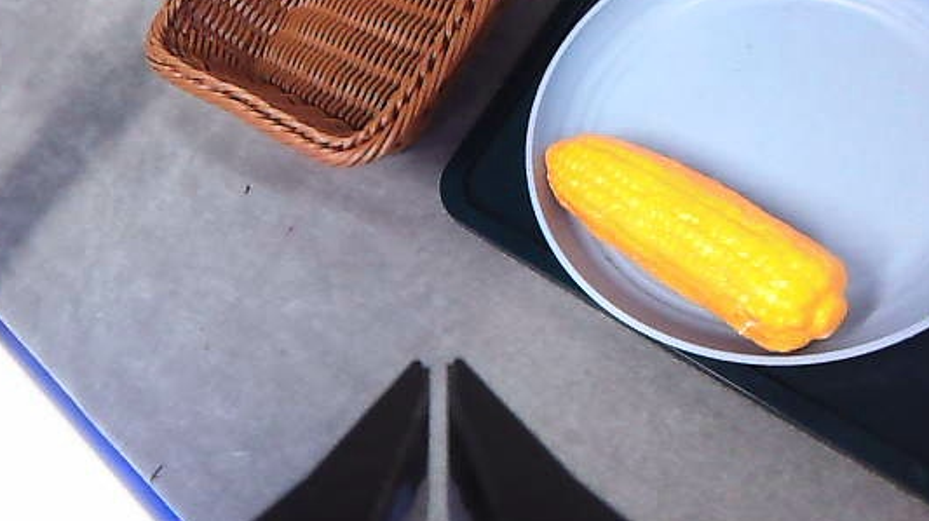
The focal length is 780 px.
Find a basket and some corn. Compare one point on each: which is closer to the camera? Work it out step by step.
Basket: at (333, 40), depth ≈ 46.3 cm
Corn: at (698, 237), depth ≈ 29.4 cm
Comparison: 29.4 < 46.3
Answer: corn
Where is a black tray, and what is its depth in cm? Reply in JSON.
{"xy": [891, 433], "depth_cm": 28.1}
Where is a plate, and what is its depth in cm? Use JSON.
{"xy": [837, 21], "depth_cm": 34.6}
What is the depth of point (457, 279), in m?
0.378
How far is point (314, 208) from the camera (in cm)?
42.9
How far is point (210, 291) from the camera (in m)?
0.434
